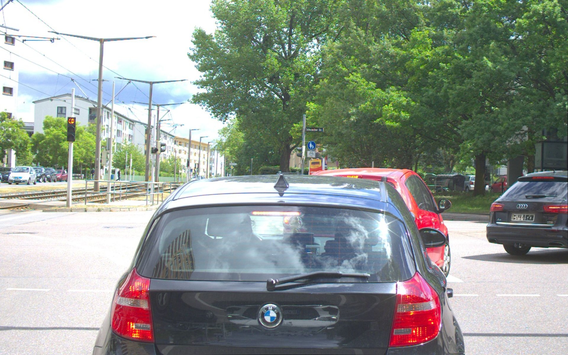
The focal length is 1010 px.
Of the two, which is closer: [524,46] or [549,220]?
[549,220]

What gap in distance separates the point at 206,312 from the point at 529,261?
1304 centimetres

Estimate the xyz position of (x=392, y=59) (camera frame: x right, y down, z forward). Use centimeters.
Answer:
(524, -543, 4826)

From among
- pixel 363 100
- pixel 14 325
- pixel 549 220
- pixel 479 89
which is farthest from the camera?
pixel 363 100

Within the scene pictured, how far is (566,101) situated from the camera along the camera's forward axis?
39933mm

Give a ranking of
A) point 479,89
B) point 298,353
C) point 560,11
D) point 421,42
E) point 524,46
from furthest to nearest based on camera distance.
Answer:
point 421,42 > point 524,46 > point 479,89 > point 560,11 > point 298,353

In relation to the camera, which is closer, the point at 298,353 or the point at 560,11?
the point at 298,353

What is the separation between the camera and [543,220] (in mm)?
16058

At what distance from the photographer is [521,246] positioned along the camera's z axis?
16.6m

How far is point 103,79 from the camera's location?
2482 inches

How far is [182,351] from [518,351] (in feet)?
15.7

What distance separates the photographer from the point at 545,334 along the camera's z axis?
9.05m

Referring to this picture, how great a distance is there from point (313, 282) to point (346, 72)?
51.3 meters

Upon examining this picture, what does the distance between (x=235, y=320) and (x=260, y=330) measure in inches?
4.3

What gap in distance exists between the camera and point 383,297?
13.9 feet

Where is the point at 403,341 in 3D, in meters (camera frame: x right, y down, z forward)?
(0.49, 0.67, 4.11)

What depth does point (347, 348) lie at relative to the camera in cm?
412

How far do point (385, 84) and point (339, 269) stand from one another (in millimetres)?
46082

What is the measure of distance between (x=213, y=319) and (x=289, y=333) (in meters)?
0.31

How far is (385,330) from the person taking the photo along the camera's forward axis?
13.5 feet

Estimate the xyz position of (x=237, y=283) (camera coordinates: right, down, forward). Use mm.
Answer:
(-182, 440, 4104)

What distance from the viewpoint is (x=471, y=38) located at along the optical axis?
1774 inches

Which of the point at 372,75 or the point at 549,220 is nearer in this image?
the point at 549,220
